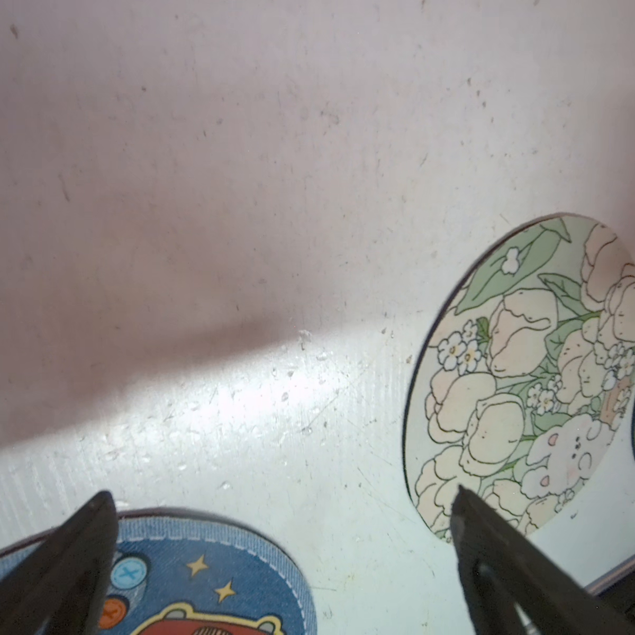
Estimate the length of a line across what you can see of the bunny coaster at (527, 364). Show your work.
Actual span ≈ 17.7 cm
Edge pixels: (437, 535), (609, 228)
Apparent span = √((609 - 437)² + (535 - 228)²) = 352 px
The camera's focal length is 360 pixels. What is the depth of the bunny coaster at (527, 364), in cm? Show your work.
Distance = focal length · actual span / apparent span = 360 · 17.7 / 352 = 18.1 cm
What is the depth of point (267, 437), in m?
0.142
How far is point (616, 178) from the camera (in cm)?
18.0
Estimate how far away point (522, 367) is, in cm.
18.6
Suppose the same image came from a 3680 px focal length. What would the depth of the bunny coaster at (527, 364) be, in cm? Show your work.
Distance = focal length · actual span / apparent span = 3680 · 17.7 / 352 = 185.0 cm
